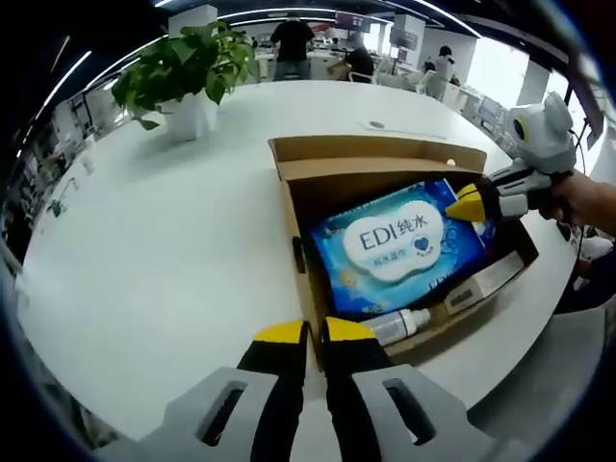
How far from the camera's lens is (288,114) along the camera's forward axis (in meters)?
0.489

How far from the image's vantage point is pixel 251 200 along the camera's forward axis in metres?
0.284

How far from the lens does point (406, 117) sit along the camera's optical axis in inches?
21.55

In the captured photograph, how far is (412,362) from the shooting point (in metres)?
0.159

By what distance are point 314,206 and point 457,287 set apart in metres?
0.179

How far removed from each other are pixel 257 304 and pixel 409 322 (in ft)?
0.497

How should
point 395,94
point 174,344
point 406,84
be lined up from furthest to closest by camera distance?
point 406,84, point 395,94, point 174,344

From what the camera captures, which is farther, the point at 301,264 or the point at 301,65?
the point at 301,65

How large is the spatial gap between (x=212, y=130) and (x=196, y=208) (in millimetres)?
288

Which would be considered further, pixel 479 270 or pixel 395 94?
pixel 395 94

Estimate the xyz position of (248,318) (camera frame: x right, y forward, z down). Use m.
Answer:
(-0.068, 0.186, 0.091)

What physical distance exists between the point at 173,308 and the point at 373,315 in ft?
0.715

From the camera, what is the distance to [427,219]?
7.53 inches

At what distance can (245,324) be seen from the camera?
0.595ft

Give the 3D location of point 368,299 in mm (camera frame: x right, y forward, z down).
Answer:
(48, 172, 64)

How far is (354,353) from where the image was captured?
2.72 inches

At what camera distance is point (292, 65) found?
6.592ft
